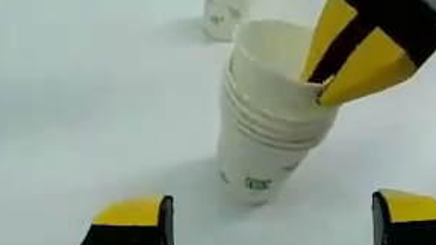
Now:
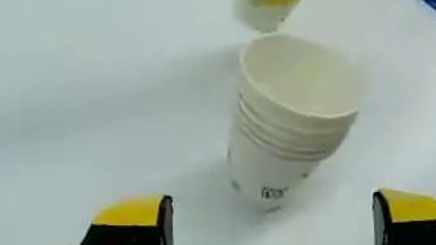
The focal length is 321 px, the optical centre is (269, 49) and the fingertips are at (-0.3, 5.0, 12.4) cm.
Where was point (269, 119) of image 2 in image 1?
[257, 105]
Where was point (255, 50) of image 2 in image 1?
[244, 36]
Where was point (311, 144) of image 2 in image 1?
[297, 131]
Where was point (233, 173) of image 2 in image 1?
[221, 164]
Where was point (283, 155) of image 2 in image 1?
[269, 143]
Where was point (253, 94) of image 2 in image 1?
[241, 81]
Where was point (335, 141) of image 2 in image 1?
[320, 128]
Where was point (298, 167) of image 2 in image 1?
[285, 157]
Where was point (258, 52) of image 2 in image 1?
[247, 37]
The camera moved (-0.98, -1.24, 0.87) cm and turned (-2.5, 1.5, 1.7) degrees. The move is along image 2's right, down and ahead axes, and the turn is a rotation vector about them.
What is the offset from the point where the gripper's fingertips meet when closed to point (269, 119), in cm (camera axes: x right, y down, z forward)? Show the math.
In image 1: (257, 105)
Lens distortion: small
With the camera's turn undone = (257, 105) rotated by (2.5, -1.5, -1.7) degrees = (250, 91)
Parallax in y = 91 − 119 = -28 px
Pixels from centre = 91 − 49 = 42 px
Depth = (focal length × move down − pixels from centre × move ahead) / parallax = (321 × (-1.24) − 42 × 0.87) / (-28) = (-398.04 − 36.54) / (-28) = -434.58 / (-28) = 15.5 cm
Right of the camera = (x − centre x) × depth / focal length = (269 − 269) × 15.5 / 321 = 0.0 cm
Down from the camera = (y − centre y) × depth / focal length = (119 − 49) × 15.5 / 321 = 3.4 cm
From the fingertips = (right, down, depth) − fingertips = (0.0, 3.4, 15.5) − (-0.3, 5.0, 12.4) = (0.3, -1.6, 3.1) cm
If I closed now, would that point be between the fingertips? no
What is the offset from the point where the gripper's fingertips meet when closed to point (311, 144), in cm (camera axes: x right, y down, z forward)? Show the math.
In image 1: (297, 131)
Lens distortion: small
With the camera's turn undone = (297, 131) rotated by (2.5, -1.5, -1.7) degrees = (290, 115)
Parallax in y = 115 − 144 = -29 px
Pixels from centre = 115 − 49 = 66 px
Depth = (focal length × move down − pixels from centre × move ahead) / parallax = (321 × (-1.24) − 66 × 0.87) / (-29) = (-398.04 − 57.42) / (-29) = -455.46 / (-29) = 15.7 cm
Right of the camera ≈ 2.1 cm
Down from the camera ≈ 4.9 cm
From the fingertips = (right, down, depth) − fingertips = (2.1, 4.9, 15.7) − (-0.3, 5.0, 12.4) = (2.4, -0.1, 3.3) cm
If I closed now, would that point be between the fingertips? no
